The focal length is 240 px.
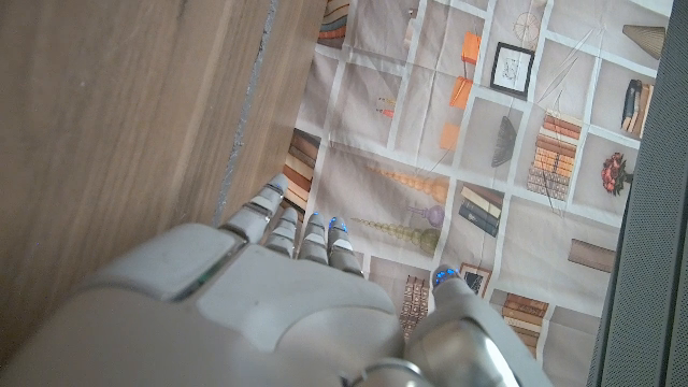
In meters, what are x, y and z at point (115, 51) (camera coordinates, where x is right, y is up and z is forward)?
(-0.106, 0.064, 0.110)

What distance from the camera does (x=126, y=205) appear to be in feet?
0.449

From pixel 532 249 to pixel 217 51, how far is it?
68.8cm

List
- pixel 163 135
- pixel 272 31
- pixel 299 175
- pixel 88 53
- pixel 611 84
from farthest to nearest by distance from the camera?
pixel 611 84, pixel 299 175, pixel 272 31, pixel 163 135, pixel 88 53

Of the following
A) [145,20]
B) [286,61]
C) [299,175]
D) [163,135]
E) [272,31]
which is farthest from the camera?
[299,175]

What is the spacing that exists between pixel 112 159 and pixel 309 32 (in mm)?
422

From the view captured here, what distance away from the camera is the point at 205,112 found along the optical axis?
0.625 feet

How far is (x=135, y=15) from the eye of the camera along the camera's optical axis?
0.378ft

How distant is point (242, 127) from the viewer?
26.2cm

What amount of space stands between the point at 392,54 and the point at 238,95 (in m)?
0.420

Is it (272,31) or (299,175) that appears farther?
(299,175)

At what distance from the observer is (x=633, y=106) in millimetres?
585

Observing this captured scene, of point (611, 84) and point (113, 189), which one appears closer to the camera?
point (113, 189)

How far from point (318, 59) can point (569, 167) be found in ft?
2.076

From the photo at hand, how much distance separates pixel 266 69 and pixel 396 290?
0.460 metres

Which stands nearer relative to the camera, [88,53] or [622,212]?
[88,53]

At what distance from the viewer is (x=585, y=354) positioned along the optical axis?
57.5 cm

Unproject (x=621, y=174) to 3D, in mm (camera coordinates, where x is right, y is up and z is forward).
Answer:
(663, 61, 583)

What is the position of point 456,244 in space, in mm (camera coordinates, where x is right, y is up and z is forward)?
(247, -90, 549)

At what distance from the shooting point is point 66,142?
9.9cm

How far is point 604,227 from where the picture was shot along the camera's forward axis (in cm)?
57.9

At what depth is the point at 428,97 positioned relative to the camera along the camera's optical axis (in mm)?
546

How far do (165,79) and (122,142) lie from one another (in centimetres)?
4.3
